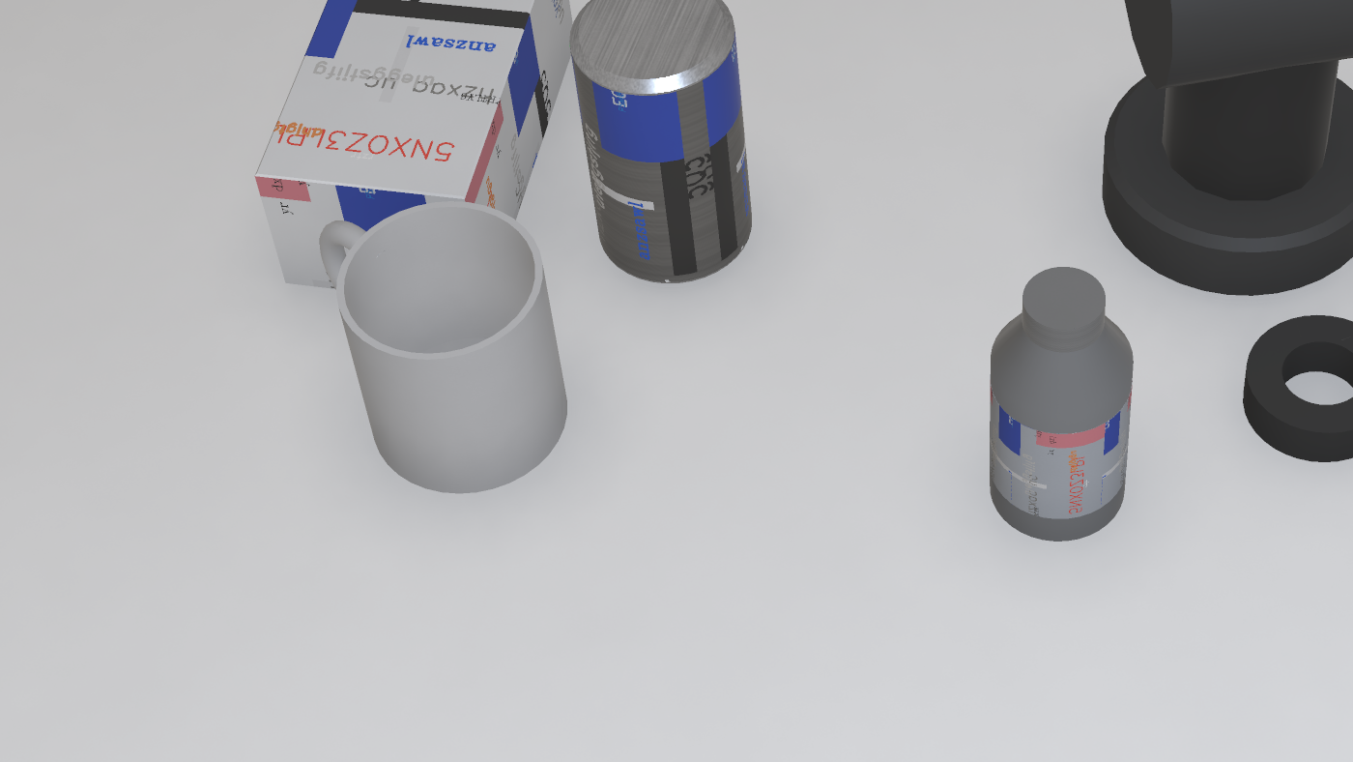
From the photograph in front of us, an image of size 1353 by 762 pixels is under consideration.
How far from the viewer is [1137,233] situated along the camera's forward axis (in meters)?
1.184

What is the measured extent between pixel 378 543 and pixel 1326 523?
1.220 feet

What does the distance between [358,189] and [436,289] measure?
0.052 metres

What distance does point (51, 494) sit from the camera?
1170 mm

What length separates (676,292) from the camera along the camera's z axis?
1210 mm

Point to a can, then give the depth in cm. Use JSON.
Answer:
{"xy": [663, 134], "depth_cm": 113.8}

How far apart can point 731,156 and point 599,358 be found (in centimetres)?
10.1

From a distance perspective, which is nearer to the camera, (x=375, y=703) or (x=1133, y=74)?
(x=375, y=703)

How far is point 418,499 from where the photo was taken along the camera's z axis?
1.153 metres

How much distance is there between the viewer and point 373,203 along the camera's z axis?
117.5 cm

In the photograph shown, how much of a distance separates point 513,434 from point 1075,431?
225mm

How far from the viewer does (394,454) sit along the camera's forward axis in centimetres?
115.0

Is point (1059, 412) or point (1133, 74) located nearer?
point (1059, 412)

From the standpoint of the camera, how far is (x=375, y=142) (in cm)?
118.3

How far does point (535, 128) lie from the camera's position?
125.7 cm

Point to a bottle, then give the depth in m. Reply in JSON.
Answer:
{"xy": [1059, 410], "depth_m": 1.052}

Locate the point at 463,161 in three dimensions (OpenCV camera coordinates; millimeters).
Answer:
(-87, -90, 1172)

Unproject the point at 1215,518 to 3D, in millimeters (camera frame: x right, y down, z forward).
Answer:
(210, 54, 1115)
